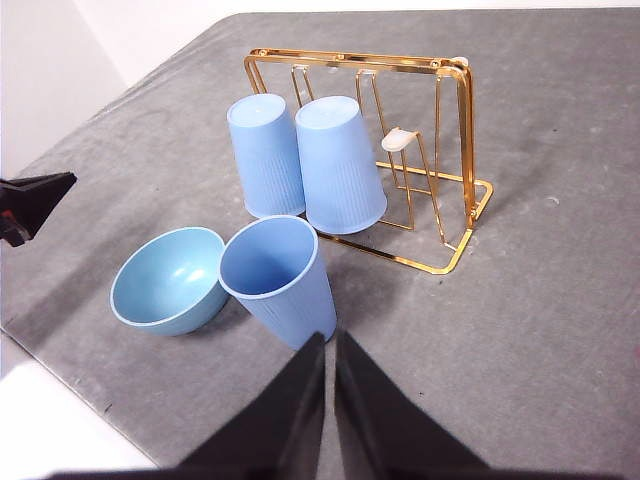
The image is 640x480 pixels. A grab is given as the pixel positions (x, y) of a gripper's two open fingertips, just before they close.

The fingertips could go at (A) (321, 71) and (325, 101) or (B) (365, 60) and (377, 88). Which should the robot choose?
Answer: A

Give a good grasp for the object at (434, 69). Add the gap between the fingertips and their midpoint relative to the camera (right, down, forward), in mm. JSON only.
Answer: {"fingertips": [[335, 99], [355, 77]], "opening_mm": 35, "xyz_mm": [16, -136, 408]}

